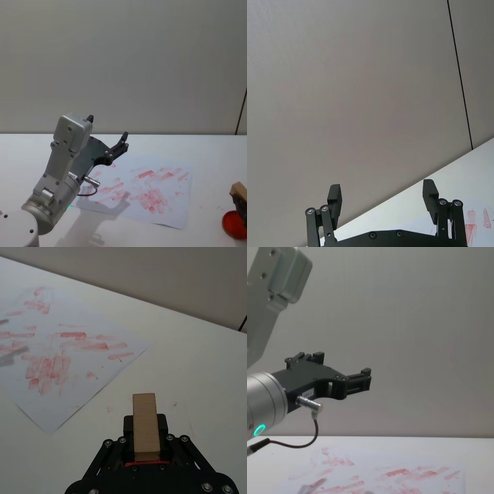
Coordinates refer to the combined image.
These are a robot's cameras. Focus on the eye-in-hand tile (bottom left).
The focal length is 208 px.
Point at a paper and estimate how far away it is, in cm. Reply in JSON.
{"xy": [51, 354], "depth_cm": 32.5}
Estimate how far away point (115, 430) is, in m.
0.259
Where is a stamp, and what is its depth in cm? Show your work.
Position in the image: (145, 426)
Edge pixels: (144, 393), (147, 460)
Span in pixels = √((147 − 144)² + (460 − 393)²) = 67 px
Actual span ≈ 4.9 cm
Depth = focal length × actual span / span in pixels = 208 × 4.9 / 67 = 15.2 cm
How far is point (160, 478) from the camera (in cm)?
10.3
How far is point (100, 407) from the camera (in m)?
0.276
